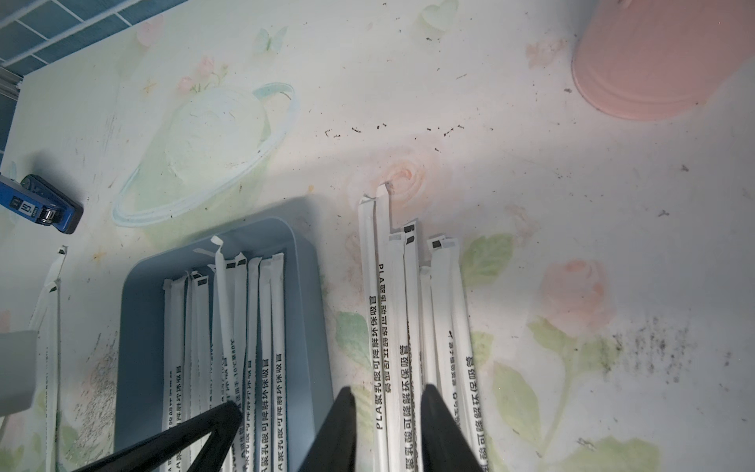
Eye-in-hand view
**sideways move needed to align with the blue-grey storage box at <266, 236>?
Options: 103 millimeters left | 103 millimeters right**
103 millimeters left

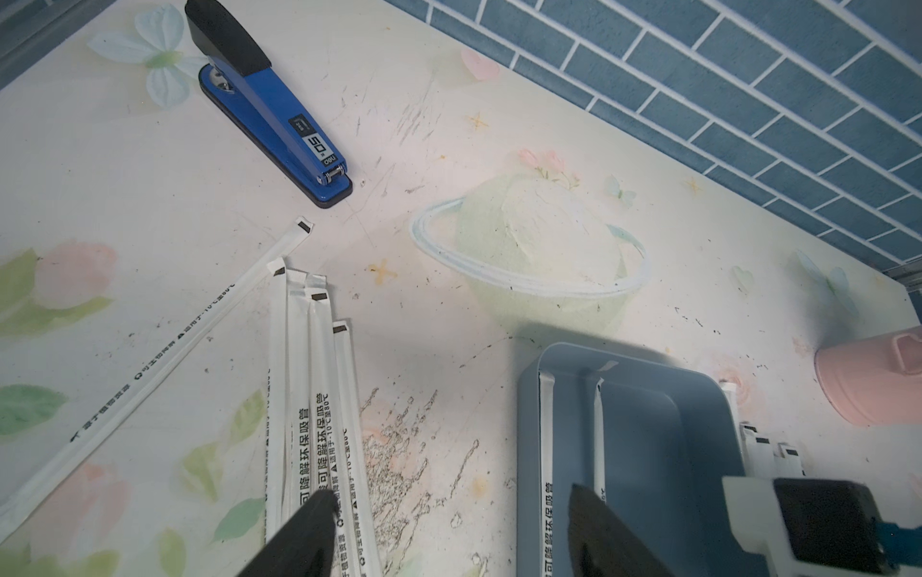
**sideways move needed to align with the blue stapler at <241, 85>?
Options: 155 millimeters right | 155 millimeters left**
155 millimeters left

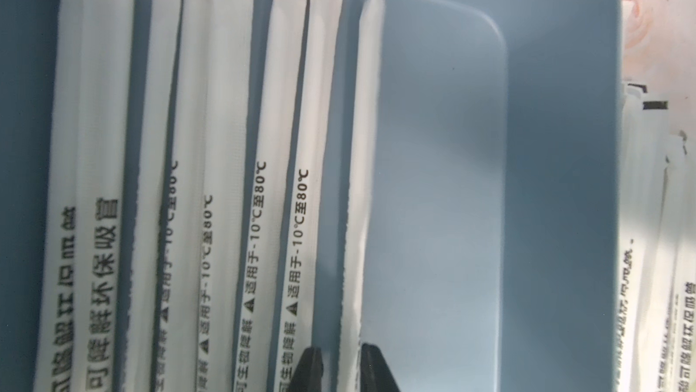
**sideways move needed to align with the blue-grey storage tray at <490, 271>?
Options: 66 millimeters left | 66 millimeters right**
66 millimeters right

